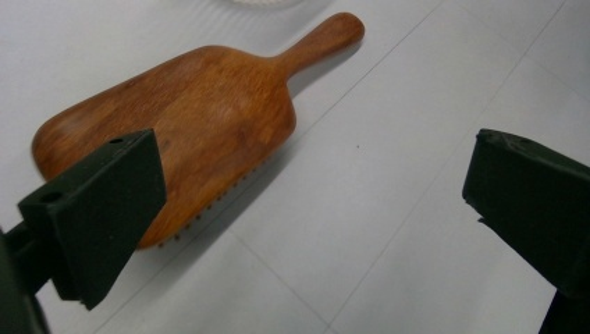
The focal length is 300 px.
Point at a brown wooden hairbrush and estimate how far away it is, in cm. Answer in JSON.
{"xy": [209, 99], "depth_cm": 16.2}
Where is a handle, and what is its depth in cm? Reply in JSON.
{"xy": [338, 32], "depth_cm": 23.0}
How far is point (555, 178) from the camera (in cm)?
6.4
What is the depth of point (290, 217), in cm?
19.5
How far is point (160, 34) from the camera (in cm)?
22.6
